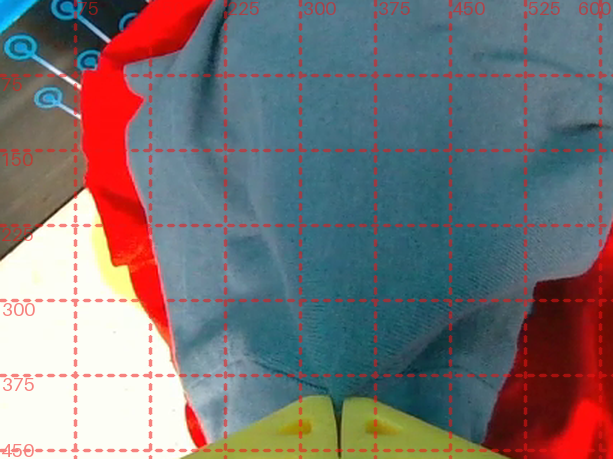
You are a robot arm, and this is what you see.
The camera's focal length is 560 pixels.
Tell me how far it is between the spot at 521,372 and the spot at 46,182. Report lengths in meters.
about 0.367 m
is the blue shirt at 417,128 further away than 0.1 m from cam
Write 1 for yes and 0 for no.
1
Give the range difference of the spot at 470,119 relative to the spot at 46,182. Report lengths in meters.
about -0.274 m
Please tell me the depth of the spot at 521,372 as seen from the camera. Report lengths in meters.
about 0.183 m
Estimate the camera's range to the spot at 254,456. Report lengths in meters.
about 0.072 m
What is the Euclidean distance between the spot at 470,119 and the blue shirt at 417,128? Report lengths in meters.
about 0.015 m
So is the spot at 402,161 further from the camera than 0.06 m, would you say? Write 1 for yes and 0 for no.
1
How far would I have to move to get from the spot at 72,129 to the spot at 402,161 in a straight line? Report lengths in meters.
about 0.320 m
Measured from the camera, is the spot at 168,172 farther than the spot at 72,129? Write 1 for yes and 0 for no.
0
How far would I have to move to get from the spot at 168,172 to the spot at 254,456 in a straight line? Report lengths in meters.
about 0.137 m
